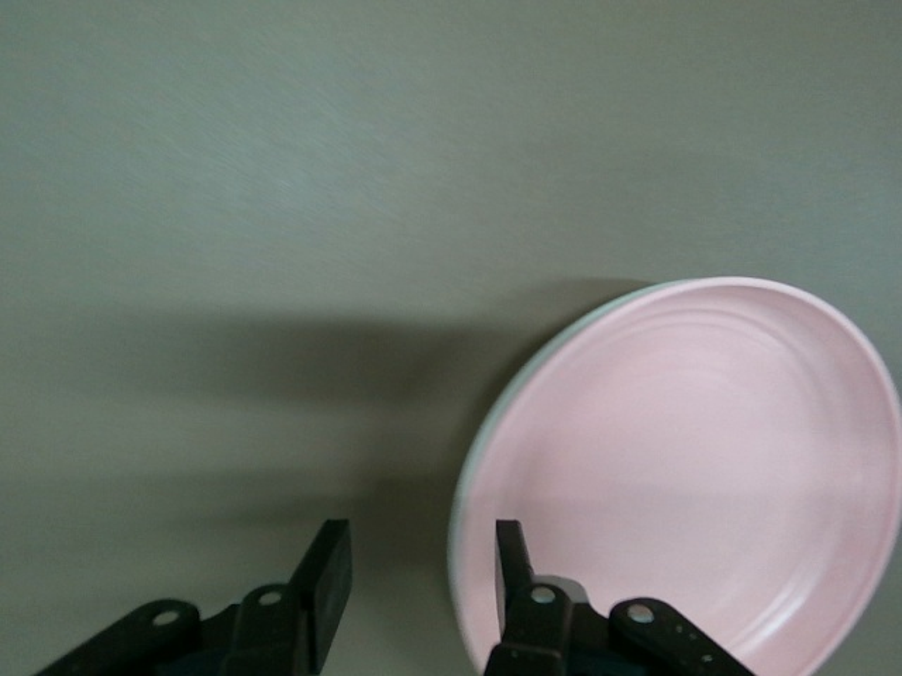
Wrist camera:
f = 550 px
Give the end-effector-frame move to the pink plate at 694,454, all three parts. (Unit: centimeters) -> I'd say 11.3 cm to the right, 0.9 cm up and 7.1 cm forward.
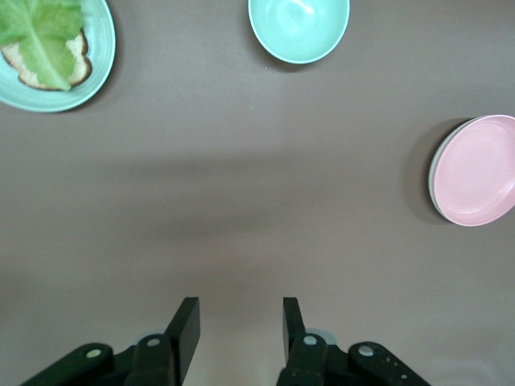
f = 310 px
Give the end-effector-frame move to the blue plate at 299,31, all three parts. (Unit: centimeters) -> I'd say 6.6 cm to the right, 27.2 cm up and 30.3 cm forward.
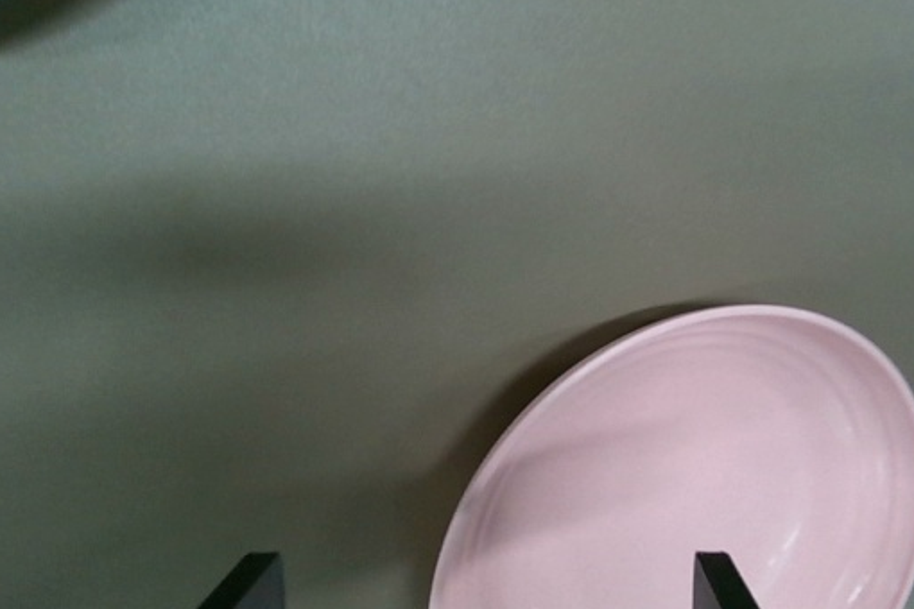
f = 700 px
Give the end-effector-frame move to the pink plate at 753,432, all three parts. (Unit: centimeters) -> I'd say 9.2 cm to the right, 0.6 cm up and 9.6 cm forward.
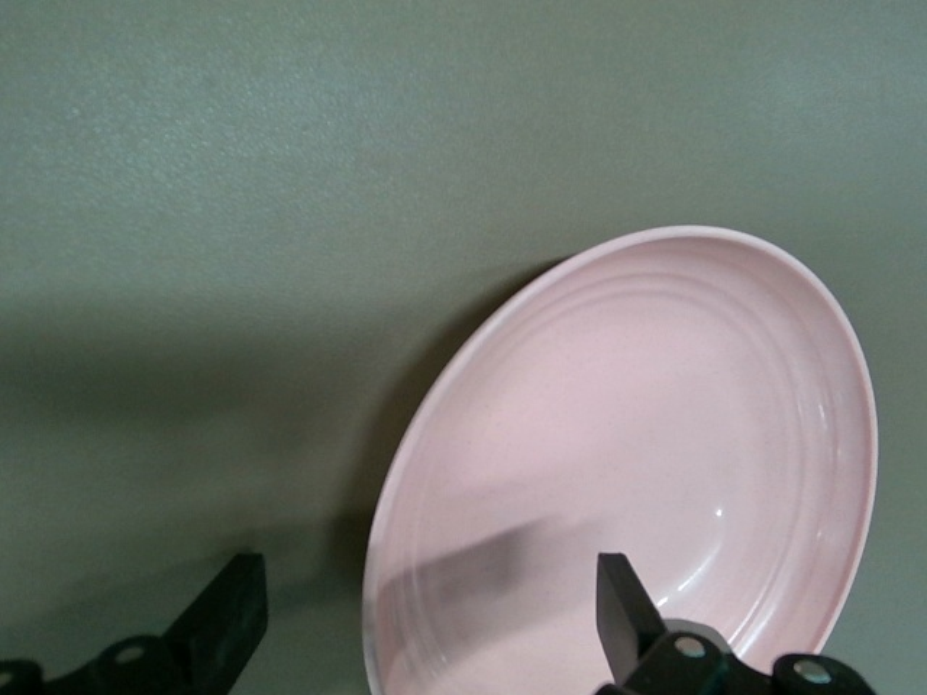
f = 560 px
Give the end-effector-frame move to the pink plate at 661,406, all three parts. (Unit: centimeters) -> I'd say 7.7 cm to the right, 4.1 cm up and 3.4 cm forward.
